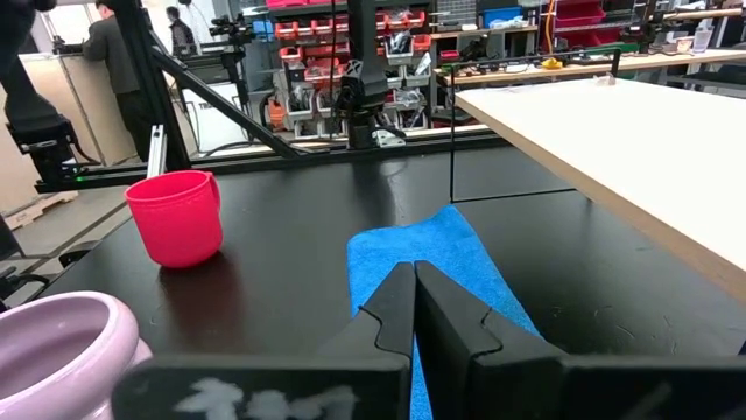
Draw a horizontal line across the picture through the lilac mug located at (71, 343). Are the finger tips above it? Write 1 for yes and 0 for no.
1
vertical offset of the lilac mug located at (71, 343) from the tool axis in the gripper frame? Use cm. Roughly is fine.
down by 9 cm
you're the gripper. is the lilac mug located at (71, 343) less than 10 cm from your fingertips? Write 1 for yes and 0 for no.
0
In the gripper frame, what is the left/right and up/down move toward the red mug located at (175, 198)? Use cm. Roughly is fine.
left by 22 cm, down by 7 cm
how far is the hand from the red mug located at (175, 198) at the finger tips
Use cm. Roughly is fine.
35 cm
